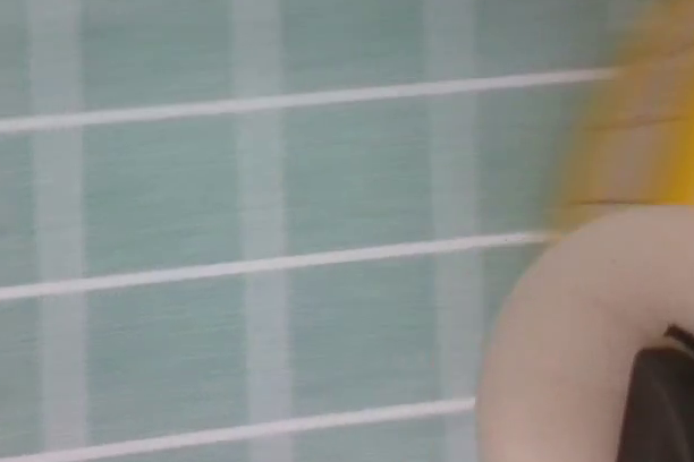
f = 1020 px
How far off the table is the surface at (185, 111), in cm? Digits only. 0.0
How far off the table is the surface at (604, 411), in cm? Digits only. 13.2
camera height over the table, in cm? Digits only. 24.9
